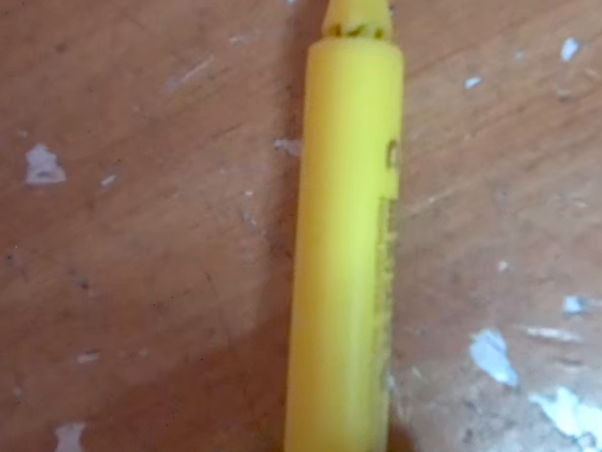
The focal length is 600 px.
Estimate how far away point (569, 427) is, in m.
0.099
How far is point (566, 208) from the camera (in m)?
0.100
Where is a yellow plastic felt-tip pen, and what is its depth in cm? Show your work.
Position in the image: (355, 63)
Edges: (293, 294), (391, 299)
Size in the image = √((391 - 293)² + (299 - 294)²) = 98 px
Physical size ≈ 1.5 cm
Distance from the camera = focal length · physical size / size in the image = 600 · 1.5 / 98 = 9.2 cm
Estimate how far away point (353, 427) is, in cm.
8.7
